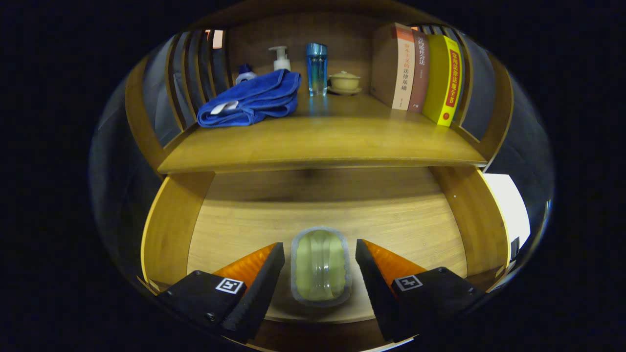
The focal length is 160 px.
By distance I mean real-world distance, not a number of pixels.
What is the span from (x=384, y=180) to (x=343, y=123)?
161mm

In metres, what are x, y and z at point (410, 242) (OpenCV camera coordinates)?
(0.152, 0.112, 0.213)

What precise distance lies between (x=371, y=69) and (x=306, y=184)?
16.52 inches

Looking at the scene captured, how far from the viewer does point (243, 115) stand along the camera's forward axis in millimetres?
214

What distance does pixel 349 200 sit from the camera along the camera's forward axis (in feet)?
0.91

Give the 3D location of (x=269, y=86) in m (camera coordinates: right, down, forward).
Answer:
(-0.080, -0.183, 0.212)

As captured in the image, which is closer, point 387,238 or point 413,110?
point 387,238

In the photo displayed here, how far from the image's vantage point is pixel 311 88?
355 millimetres

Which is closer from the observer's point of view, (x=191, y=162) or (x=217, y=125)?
(x=191, y=162)

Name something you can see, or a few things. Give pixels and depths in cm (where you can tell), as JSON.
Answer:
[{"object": "blue towel", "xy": [252, 100], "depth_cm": 20.7}, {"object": "glass", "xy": [317, 68]}, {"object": "small clear lidded container", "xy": [320, 267]}, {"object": "countertop", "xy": [318, 142], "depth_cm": 18.0}]

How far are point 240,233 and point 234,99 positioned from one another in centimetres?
26.4

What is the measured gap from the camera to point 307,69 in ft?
1.10

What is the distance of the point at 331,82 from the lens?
340mm

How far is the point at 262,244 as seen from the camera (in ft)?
0.73

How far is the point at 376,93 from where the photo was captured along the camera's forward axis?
34.3 centimetres

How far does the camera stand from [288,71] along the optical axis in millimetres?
245

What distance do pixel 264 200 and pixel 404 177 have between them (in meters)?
0.29

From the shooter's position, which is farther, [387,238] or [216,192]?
[216,192]
